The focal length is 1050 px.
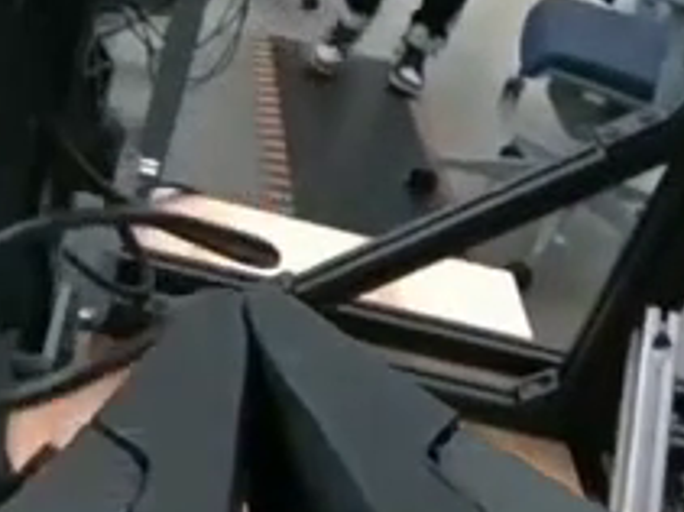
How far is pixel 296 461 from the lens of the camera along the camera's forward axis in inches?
3.25

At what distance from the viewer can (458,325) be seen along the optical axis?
0.72m

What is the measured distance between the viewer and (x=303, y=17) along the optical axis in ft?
11.06

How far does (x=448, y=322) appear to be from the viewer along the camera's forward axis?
72.1 centimetres

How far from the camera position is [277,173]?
2516 millimetres

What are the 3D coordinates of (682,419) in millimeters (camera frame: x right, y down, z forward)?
(212, 102, 728)

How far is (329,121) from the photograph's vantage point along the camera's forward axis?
2.83 m

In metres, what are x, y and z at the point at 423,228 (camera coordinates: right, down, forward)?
(0.043, -0.017, 0.613)

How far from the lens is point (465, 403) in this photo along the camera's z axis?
67.5 cm

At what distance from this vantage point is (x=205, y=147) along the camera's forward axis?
251.1cm

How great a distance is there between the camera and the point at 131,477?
0.215ft

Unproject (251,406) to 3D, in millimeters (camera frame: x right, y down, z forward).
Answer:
(-8, 12, 86)
